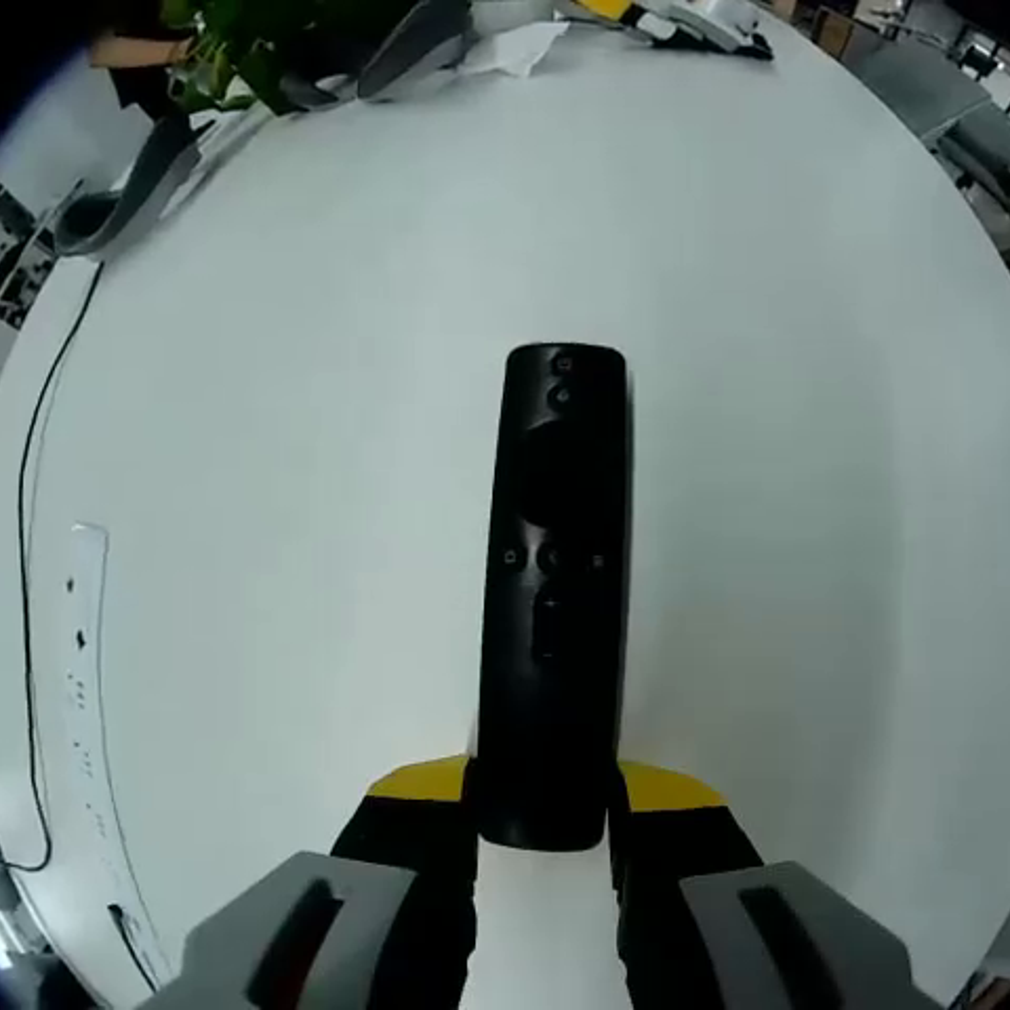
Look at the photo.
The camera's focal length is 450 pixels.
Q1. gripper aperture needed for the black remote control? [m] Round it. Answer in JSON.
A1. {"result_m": 0.03}

